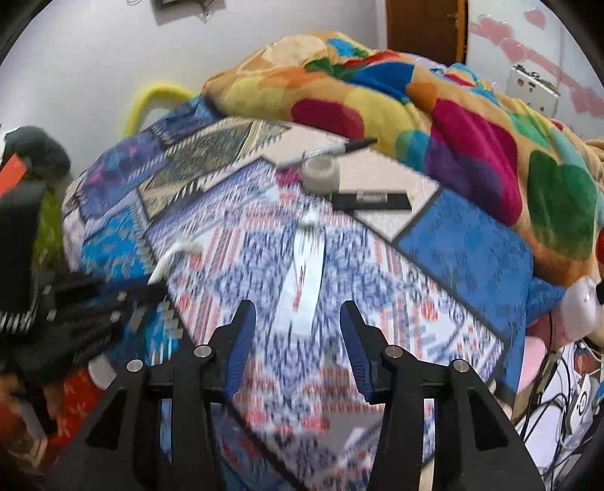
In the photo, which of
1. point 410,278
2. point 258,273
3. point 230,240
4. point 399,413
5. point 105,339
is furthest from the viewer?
point 230,240

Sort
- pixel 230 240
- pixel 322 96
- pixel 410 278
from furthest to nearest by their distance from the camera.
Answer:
pixel 322 96
pixel 230 240
pixel 410 278

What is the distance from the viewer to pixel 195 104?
53.1cm

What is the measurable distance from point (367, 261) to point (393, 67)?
377 mm

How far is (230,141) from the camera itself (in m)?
0.33

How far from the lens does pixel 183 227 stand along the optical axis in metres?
0.23

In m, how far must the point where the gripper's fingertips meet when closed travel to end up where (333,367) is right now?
0.04

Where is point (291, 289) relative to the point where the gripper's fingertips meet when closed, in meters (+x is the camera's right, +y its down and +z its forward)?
(-0.004, -0.008, 0.040)

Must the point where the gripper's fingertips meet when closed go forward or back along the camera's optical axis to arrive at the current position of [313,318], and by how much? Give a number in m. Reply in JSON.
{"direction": "forward", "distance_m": 0.026}

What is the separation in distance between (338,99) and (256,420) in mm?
401

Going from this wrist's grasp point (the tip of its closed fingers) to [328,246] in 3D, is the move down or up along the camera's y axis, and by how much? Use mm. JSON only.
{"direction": "up", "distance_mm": 40}

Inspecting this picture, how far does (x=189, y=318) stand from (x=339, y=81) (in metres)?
0.42

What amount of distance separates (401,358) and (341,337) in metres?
0.08

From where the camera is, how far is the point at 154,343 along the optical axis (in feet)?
0.52

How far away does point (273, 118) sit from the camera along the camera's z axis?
37.9cm

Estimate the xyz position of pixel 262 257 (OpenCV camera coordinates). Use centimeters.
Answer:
(-2.7, 0.6, 19.0)

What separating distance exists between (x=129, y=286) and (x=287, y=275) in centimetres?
13.1

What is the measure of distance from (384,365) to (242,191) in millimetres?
219

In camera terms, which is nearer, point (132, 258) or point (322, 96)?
point (132, 258)

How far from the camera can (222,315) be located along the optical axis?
166mm

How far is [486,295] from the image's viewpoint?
137mm

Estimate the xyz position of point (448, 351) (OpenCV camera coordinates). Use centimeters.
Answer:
(10.5, 6.9, 12.3)

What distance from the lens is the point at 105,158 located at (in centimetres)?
35.9

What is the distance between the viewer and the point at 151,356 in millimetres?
151

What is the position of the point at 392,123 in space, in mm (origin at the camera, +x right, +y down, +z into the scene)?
(138, -179, 272)

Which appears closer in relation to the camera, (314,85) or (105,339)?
(105,339)

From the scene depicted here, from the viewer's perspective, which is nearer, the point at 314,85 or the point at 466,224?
the point at 466,224
